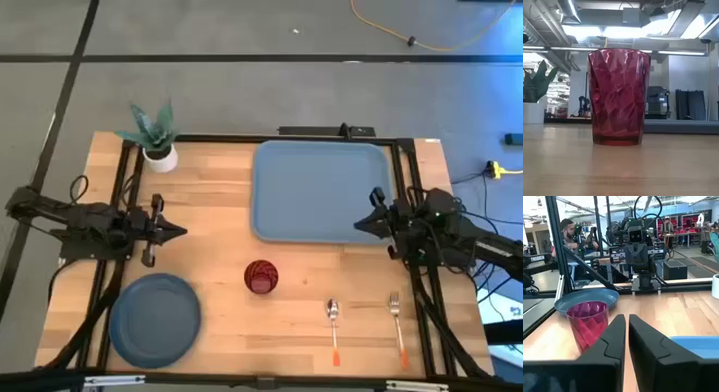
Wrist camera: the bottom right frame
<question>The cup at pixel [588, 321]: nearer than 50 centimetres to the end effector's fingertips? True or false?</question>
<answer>True.</answer>
